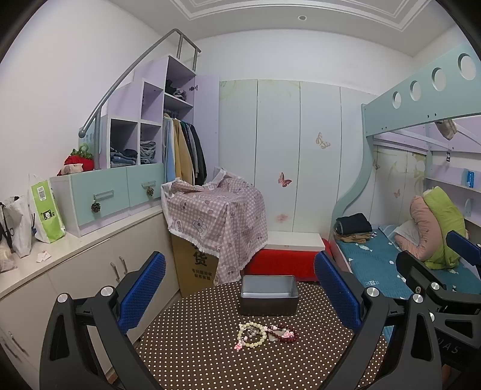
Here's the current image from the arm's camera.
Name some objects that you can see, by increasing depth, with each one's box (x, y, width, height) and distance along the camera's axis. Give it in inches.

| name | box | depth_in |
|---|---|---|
| beaded bracelet | [266, 325, 33, 18] | 12.9 |
| beaded bracelet | [234, 322, 33, 29] | 14.6 |
| gray metal box | [239, 275, 60, 41] | 15.8 |
| folded black clothing | [122, 149, 16, 9] | 38.0 |
| pink checkered cloth | [161, 169, 107, 116] | 41.4 |
| cardboard box | [171, 235, 47, 62] | 48.2 |
| hanging jacket | [163, 116, 13, 66] | 49.6 |
| folded black clothing | [165, 79, 12, 16] | 51.3 |
| hanging jacket | [173, 119, 21, 65] | 53.9 |
| folded black clothing | [334, 213, 38, 23] | 54.2 |
| hanging jacket | [190, 125, 17, 60] | 64.2 |

